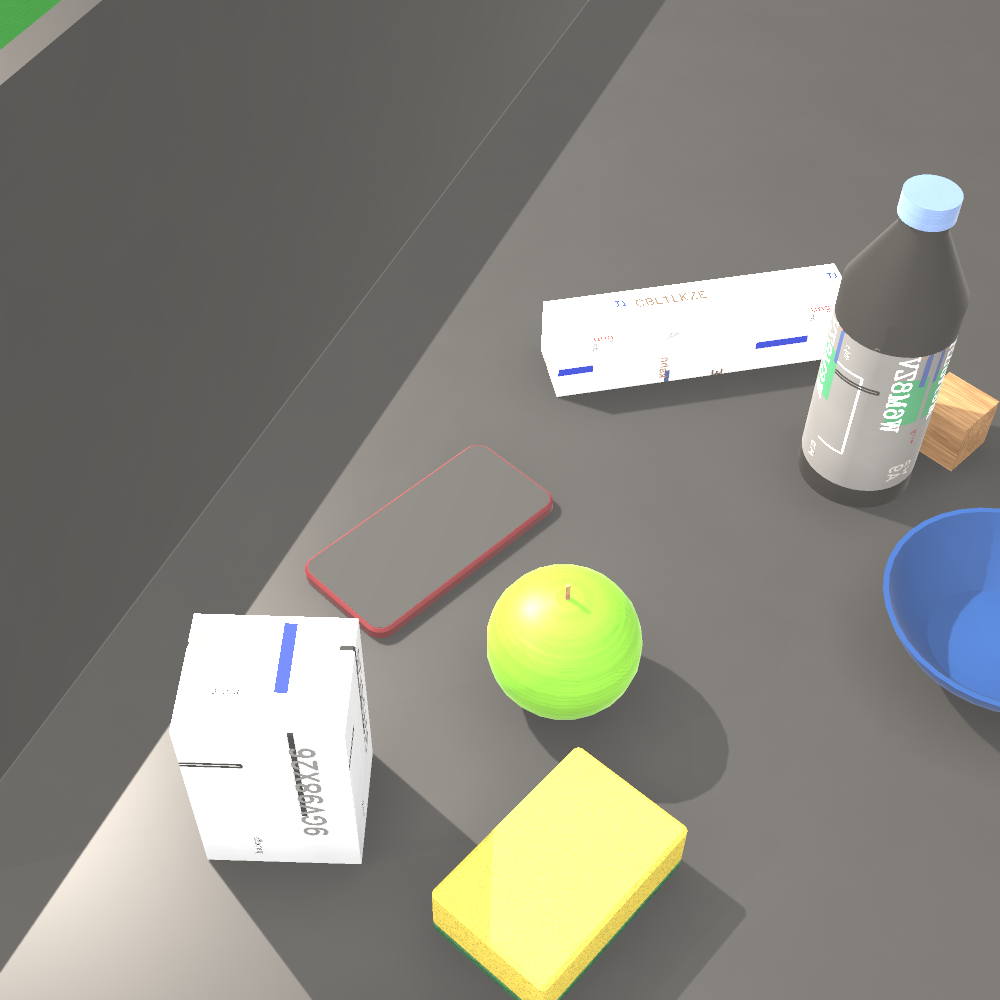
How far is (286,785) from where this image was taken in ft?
2.067

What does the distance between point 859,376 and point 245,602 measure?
0.358 metres

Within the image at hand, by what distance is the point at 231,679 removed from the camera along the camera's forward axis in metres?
0.616

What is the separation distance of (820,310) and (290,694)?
1.480ft

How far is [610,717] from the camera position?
0.742 m

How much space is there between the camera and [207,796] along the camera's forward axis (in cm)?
63.9

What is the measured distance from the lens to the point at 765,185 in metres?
1.047

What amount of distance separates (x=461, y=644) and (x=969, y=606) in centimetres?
28.2

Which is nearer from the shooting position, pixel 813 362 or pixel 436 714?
pixel 436 714

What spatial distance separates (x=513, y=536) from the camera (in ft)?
2.671

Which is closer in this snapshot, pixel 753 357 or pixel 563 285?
pixel 753 357

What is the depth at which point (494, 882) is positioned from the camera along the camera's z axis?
2.105 ft

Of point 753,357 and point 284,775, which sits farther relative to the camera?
point 753,357

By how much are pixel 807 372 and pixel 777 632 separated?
0.694 ft

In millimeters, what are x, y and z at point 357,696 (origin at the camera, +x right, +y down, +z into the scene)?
(-65, 89, 644)

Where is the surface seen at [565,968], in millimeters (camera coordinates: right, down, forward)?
(28, 203, 617)

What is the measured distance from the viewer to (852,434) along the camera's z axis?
2.623ft
